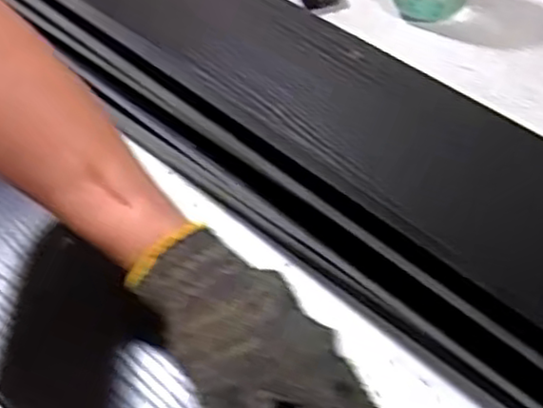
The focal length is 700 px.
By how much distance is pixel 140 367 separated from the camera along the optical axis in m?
0.380

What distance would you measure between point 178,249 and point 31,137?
0.307 ft

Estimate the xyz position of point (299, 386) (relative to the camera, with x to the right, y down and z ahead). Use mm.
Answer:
(13, 86, 325)

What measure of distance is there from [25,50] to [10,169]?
60mm

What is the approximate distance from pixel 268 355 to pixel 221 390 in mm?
27

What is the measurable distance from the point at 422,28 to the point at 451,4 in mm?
39

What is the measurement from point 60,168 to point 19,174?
2.2 centimetres

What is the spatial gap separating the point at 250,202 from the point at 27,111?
8.07 inches

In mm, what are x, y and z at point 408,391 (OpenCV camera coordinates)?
(91, 125, 457)

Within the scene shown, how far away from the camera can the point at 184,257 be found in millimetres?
335

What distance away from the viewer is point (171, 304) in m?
0.333

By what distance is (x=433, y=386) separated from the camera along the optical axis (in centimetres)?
45.5

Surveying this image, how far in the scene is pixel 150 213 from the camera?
350mm

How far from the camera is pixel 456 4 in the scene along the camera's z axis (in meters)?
0.704

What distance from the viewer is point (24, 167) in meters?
0.359

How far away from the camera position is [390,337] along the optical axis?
0.484 metres

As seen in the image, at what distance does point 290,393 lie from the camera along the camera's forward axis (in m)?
0.326

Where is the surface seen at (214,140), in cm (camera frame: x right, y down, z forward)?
(-4.2, -4.8, 53.2)
